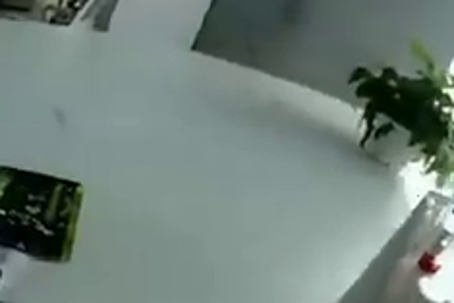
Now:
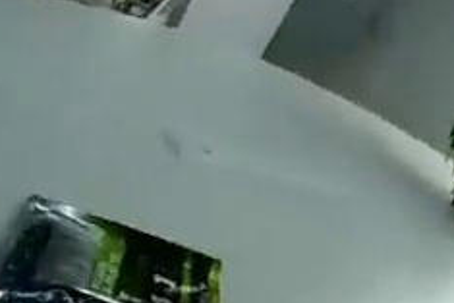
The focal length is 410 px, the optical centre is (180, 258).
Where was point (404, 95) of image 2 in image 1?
[333, 65]
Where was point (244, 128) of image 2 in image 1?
[131, 99]
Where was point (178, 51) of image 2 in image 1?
[91, 49]
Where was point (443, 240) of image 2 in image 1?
[349, 176]
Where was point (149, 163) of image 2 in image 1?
[39, 129]
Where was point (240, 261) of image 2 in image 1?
[104, 185]
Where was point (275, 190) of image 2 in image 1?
[149, 139]
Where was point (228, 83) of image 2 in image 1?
[126, 68]
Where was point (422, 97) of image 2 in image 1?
[350, 65]
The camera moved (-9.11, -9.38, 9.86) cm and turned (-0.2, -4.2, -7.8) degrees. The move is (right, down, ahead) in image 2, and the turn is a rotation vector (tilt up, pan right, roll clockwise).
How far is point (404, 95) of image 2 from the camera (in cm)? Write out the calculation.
Same point in image 1: (333, 65)
Lens distortion: too large to triangulate
Depth by eye ≈ 242.1 cm
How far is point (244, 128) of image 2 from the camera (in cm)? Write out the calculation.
Same point in image 1: (131, 99)
Lens distortion: too large to triangulate
Depth by eye ≈ 57.8 cm
